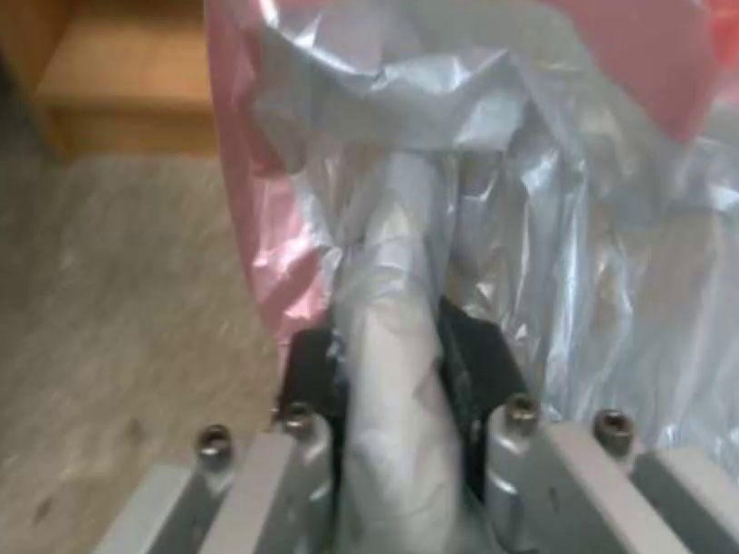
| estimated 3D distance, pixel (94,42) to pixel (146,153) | 0.086 meters |
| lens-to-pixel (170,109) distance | 0.414 meters |
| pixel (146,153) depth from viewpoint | 0.448 meters |
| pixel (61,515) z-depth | 0.314 meters |
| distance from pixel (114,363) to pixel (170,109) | 0.183 meters |
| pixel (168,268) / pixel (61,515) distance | 0.168 meters |
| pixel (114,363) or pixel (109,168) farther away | pixel (109,168) |
